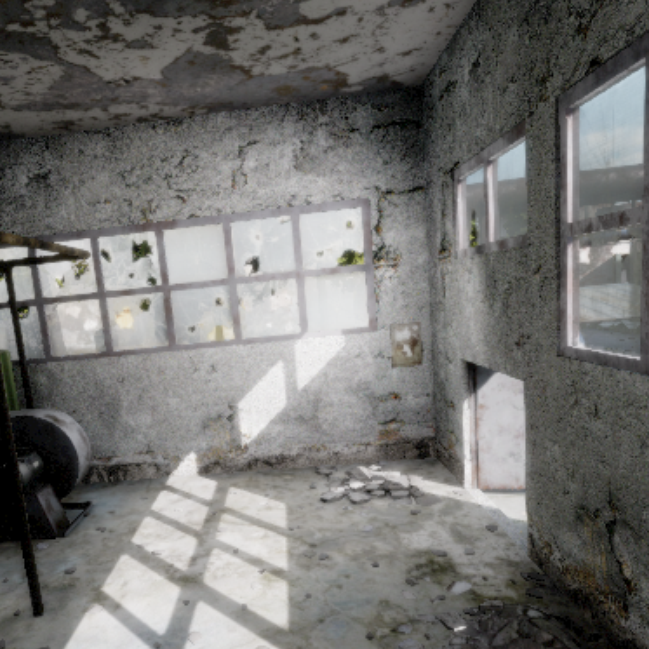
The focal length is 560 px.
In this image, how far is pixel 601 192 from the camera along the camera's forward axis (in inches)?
481

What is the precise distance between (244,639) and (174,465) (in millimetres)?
5960

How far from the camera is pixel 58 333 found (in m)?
16.3

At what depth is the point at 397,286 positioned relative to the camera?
36.3ft

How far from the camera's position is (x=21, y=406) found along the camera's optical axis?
34.8ft

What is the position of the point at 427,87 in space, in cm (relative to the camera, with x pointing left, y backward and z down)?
(-164, -1047, -395)

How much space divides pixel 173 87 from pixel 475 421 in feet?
23.8

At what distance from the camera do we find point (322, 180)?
10861mm

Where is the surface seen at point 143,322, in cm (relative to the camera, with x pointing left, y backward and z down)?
(1089, -3227, -3)

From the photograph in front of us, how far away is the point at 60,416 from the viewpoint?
8922 millimetres

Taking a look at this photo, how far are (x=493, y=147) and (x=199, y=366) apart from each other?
630 cm

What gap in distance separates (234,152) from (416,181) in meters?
3.42

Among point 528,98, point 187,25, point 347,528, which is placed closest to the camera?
point 528,98

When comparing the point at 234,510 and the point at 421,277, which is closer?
the point at 234,510

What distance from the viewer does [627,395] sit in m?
4.99

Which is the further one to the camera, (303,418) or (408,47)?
(303,418)

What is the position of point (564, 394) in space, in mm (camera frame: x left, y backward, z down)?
(-2380, -6042, 755)

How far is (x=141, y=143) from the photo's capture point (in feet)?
34.6

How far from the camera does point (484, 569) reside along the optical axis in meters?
6.78

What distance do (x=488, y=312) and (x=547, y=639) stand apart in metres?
4.24

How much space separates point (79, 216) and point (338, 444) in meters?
6.79

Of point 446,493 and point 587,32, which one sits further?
point 446,493

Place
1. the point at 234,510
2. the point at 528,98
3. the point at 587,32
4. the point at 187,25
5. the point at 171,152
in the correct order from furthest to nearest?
the point at 171,152 → the point at 234,510 → the point at 187,25 → the point at 528,98 → the point at 587,32
